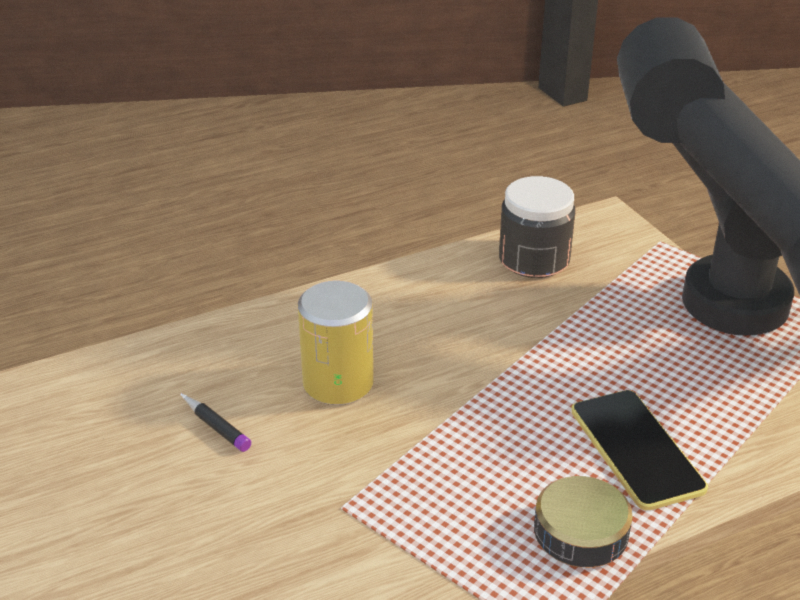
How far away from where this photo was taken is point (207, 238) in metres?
3.07

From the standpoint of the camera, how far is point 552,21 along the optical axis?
141.51 inches

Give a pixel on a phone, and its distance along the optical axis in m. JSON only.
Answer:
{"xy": [639, 450], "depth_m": 1.116}

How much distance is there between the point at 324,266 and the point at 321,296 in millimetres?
1822

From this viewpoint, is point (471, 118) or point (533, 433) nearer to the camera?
point (533, 433)

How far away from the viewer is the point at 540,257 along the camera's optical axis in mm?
1339

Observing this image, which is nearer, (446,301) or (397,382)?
(397,382)

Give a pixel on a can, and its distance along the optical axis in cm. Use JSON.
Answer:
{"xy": [582, 521], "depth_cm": 100.7}

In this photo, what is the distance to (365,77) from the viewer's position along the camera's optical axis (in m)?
3.75

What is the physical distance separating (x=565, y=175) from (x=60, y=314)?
4.795 ft

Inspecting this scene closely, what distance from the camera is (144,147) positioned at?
346.6 centimetres

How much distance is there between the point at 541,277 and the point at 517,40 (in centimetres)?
251.6

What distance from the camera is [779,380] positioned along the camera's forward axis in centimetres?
121.2

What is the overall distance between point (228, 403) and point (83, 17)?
8.702ft

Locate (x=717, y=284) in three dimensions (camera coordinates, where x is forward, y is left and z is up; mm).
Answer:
(1279, -352, 17)

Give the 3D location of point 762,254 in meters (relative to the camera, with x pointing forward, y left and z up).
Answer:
(1.216, -0.382, 0.048)

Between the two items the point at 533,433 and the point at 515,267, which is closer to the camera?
the point at 533,433

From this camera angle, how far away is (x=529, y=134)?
3.53m

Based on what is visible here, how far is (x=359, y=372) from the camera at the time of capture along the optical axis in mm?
1163
